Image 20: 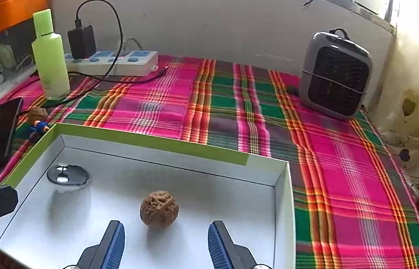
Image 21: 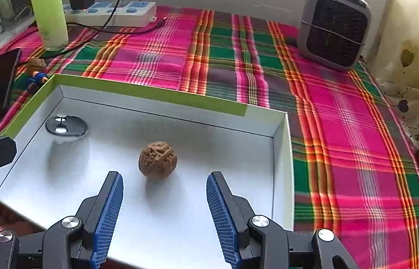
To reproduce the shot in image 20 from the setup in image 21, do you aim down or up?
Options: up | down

up

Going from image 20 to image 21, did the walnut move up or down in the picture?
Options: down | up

up

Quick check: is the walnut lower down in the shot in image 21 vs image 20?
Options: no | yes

no

